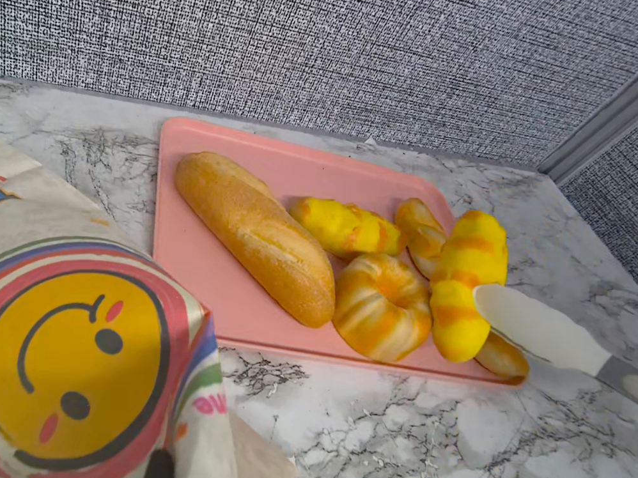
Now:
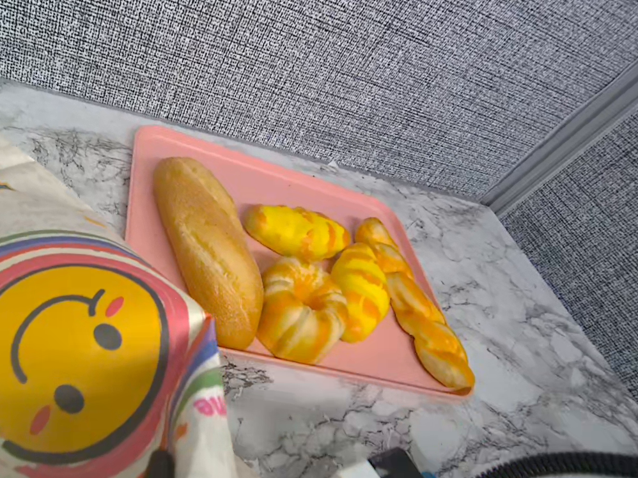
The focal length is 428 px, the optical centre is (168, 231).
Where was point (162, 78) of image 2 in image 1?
[186, 67]
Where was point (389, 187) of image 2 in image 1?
[433, 162]
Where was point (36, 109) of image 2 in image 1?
[62, 110]
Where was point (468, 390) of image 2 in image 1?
[522, 379]
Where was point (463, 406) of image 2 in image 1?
[516, 395]
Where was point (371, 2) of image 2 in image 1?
out of view
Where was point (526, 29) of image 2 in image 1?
out of view
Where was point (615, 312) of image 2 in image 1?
out of view
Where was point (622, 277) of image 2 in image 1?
out of view
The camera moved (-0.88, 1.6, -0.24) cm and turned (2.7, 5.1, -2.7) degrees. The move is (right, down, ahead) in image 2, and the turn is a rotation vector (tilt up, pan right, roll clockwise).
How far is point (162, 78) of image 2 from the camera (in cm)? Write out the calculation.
In image 1: (186, 67)
Lens distortion: small, but non-square pixels can throw off triangulation
Estimated depth: about 55.1 cm
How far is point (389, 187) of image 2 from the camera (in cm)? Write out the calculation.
In image 1: (433, 162)
Lens distortion: small
Without the rotation = (433, 162) rotated by (-2.7, -5.1, 2.7) degrees = (384, 196)
Shift in y = 196 - 187 = 9 px, too small to triangulate
Estimated depth: about 65.9 cm
